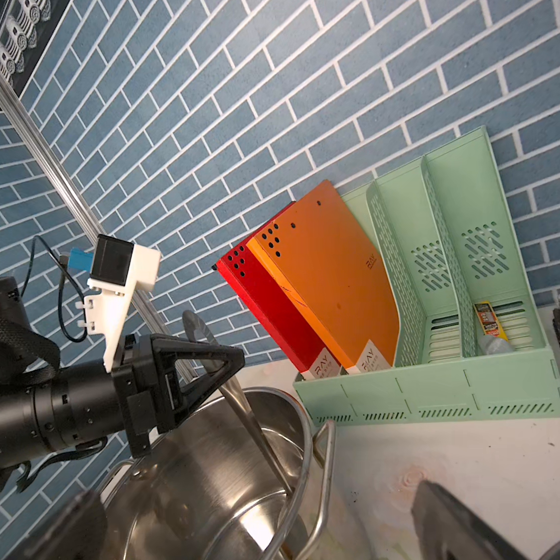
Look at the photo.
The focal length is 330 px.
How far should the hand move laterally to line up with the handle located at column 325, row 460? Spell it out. Two inches right
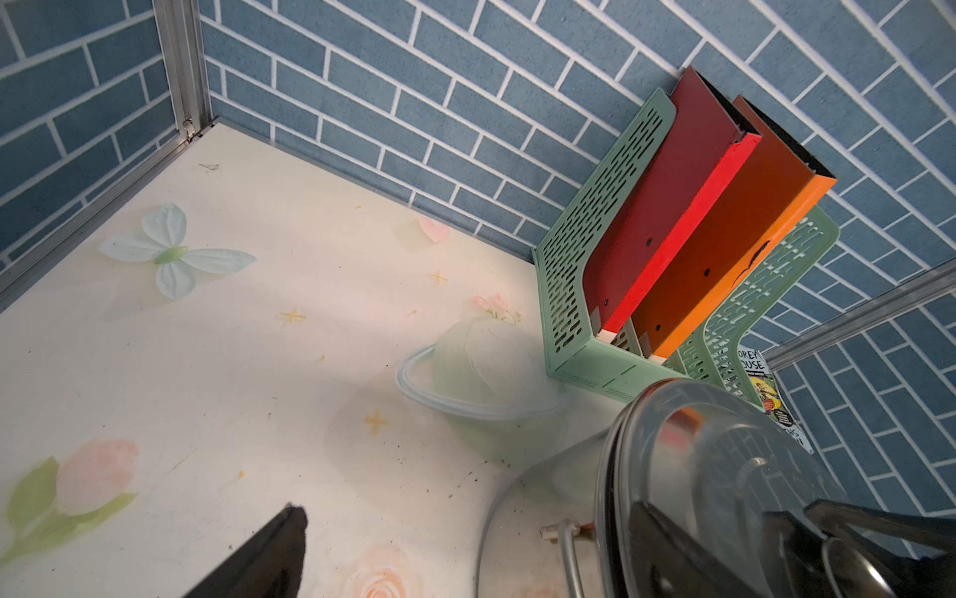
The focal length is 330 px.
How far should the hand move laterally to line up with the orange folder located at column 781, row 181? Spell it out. Eleven inches right
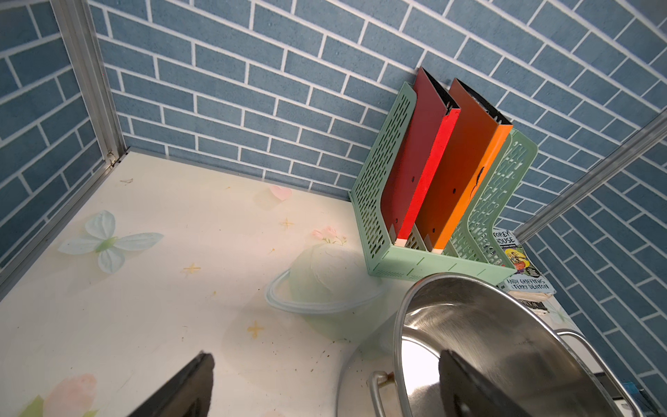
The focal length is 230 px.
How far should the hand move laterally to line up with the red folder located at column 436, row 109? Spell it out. Six inches right
